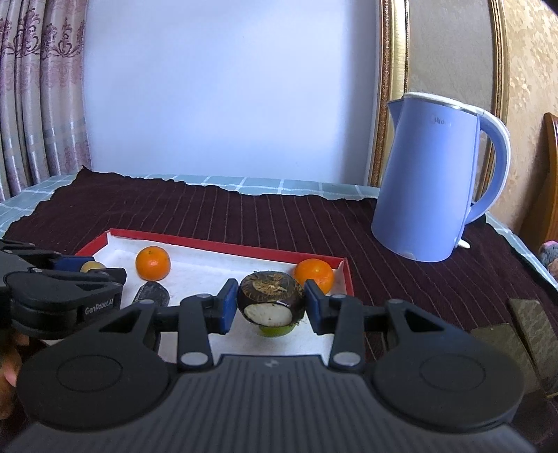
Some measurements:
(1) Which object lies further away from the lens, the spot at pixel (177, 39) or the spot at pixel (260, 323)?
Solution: The spot at pixel (177, 39), by depth.
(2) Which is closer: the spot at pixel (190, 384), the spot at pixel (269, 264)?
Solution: The nearer one is the spot at pixel (190, 384).
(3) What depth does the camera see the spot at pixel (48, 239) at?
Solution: Somewhere near 32.7 cm.
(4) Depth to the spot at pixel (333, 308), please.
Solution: 9.6 cm or so.
